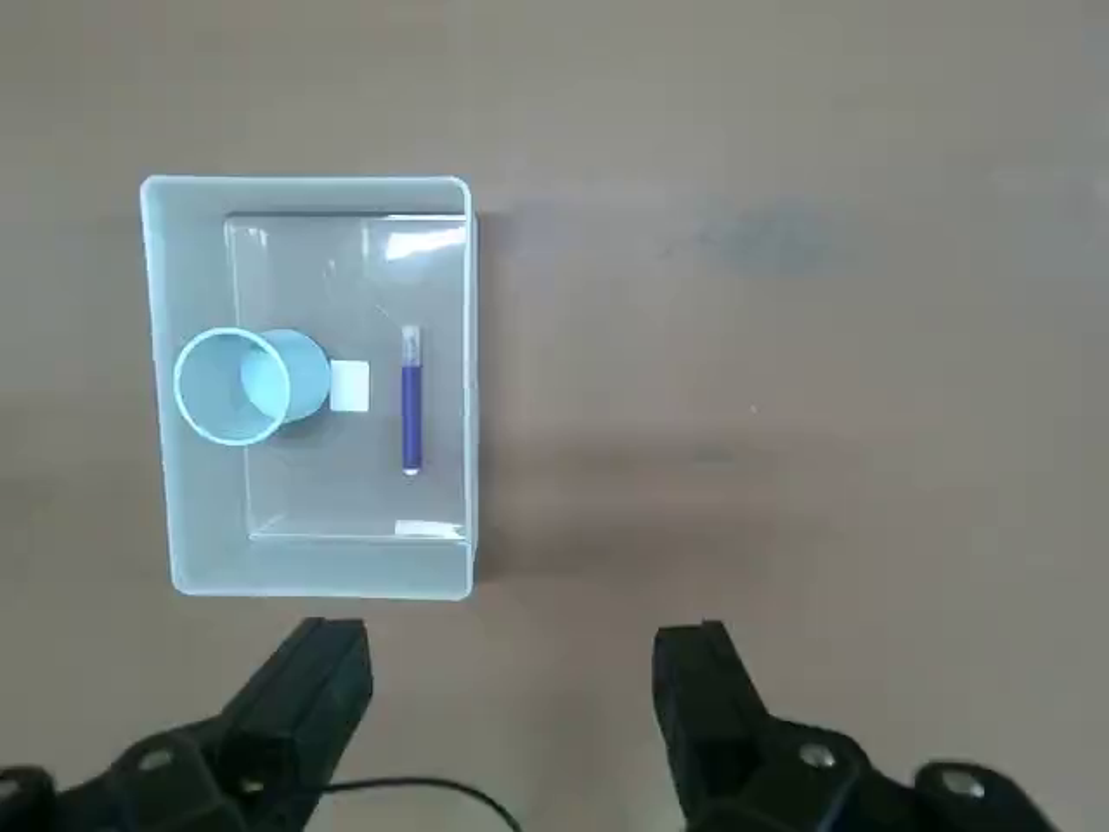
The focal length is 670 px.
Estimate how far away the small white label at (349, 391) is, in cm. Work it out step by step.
Real size ≈ 4.5 cm
Edge pixels: (349, 361), (349, 411)
Apparent size = 411 − 361 = 50 px
Depth = focal length × real size ÷ apparent size = 670 × 4.5 ÷ 50 = 60.3 cm
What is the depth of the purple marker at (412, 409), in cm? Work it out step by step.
Real size ≈ 13.1 cm
Edge pixels: (412, 326), (412, 474)
Apparent size = 474 − 326 = 148 px
Depth = focal length × real size ÷ apparent size = 670 × 13.1 ÷ 148 = 59.3 cm
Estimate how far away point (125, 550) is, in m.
0.63
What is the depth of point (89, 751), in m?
0.67
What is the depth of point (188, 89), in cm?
56.7
